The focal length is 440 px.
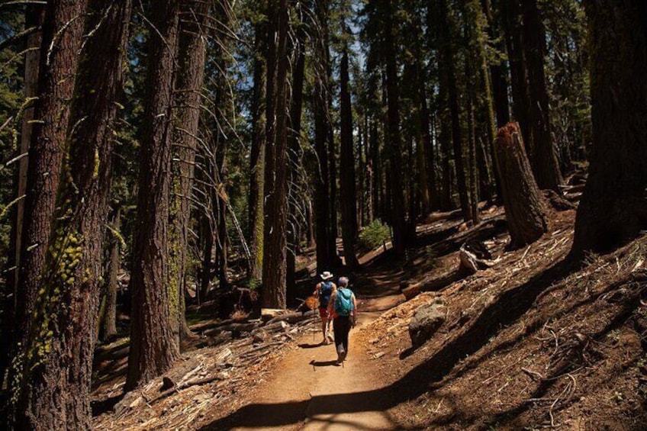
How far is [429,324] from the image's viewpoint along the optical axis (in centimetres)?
789

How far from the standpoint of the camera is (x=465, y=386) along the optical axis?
5203 mm

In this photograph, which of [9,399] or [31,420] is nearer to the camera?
[31,420]

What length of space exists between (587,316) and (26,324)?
25.6 ft

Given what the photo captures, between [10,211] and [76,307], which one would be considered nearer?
[76,307]

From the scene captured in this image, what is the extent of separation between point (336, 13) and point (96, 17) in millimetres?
12942

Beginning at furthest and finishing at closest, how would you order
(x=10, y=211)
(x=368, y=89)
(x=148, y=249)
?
(x=368, y=89), (x=10, y=211), (x=148, y=249)

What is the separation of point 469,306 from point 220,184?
16.0 ft

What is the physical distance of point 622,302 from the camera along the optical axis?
437 centimetres

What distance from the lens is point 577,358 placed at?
166 inches

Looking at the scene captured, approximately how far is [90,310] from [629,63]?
23.9 ft

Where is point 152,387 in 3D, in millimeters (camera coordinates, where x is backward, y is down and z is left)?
(-7836, 3092, 3072)

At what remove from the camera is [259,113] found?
18.0m

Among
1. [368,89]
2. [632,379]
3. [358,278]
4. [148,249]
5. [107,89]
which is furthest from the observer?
[368,89]

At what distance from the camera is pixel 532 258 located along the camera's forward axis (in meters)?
8.34

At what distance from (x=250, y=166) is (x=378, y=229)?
9.01m

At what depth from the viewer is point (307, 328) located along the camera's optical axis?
35.8 ft

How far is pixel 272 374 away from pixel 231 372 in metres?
0.95

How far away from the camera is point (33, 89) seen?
886 centimetres

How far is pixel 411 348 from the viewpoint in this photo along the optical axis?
801 cm

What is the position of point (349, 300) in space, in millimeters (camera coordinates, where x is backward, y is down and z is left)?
(-8719, 1705, -525)

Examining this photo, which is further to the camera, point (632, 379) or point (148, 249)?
point (148, 249)

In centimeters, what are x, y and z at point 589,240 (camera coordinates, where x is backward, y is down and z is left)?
(-583, 34, -355)
